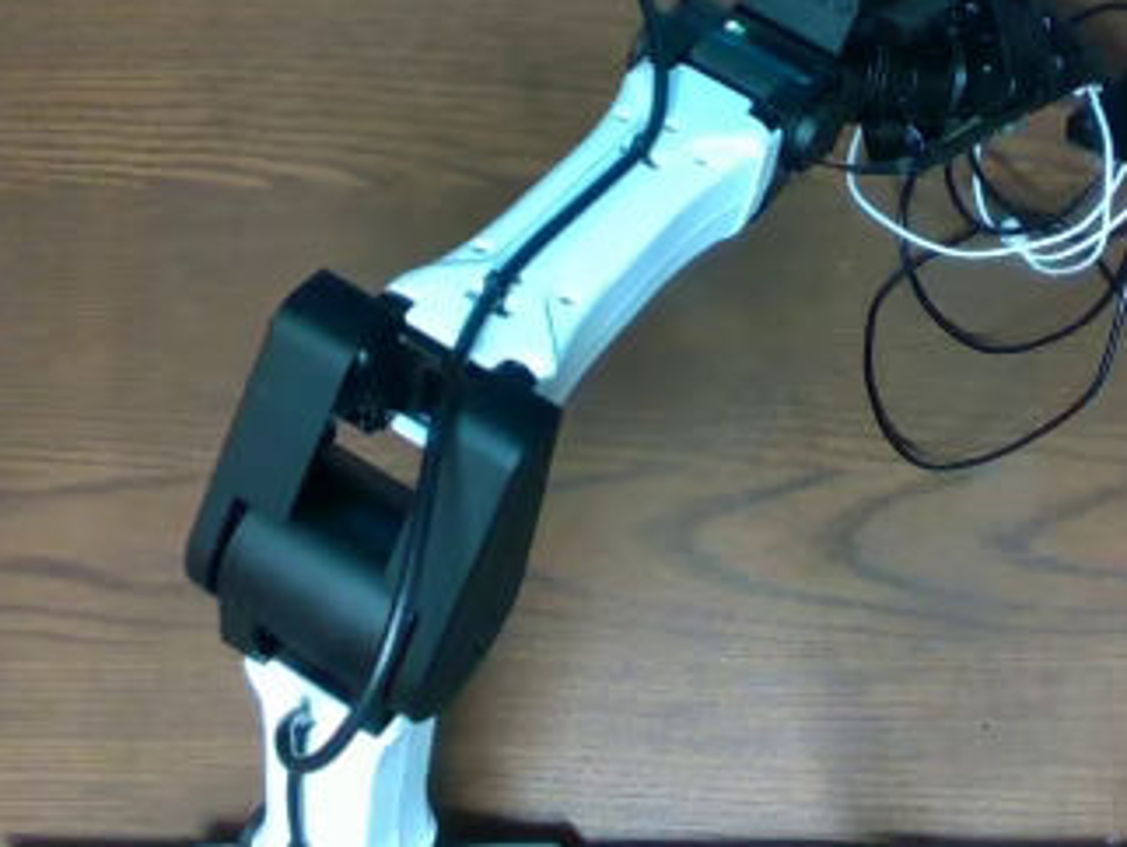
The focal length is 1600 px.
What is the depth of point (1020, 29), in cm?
75.0
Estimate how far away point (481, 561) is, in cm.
48.0
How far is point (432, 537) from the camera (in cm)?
47.9
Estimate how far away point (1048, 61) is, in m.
0.744
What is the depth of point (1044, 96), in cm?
73.9
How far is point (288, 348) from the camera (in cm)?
48.3
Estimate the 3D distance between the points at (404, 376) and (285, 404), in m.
0.038
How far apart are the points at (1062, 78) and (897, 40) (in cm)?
8.8
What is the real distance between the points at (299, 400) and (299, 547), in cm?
5.0
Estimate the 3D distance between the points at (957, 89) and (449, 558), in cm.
37.0
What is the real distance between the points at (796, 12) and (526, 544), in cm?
26.5
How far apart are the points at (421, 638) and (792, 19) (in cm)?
31.0
